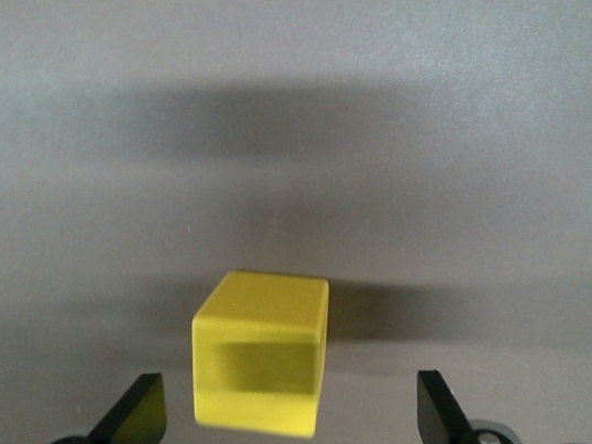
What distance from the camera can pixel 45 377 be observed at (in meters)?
0.249

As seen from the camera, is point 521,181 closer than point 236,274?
Yes

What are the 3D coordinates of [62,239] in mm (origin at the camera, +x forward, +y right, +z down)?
(223, -118, 9)

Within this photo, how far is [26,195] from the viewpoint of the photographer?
0.721 ft

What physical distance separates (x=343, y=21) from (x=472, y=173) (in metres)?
0.084

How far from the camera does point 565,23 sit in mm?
164

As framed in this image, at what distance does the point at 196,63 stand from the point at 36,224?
117 mm

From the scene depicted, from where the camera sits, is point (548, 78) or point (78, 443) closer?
point (78, 443)

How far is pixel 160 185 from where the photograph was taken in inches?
8.17

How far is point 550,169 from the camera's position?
17.9 centimetres

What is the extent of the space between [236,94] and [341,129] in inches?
1.91

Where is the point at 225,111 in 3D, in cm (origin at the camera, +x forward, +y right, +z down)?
(19.4, -3.1, -4.9)

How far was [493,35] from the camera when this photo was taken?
0.554 feet

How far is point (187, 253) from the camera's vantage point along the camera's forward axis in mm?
215

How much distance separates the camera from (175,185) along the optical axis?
0.206 meters

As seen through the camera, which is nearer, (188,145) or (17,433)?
(188,145)

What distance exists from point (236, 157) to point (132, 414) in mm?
113

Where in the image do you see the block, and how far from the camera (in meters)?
(262, 365), 0.176 meters
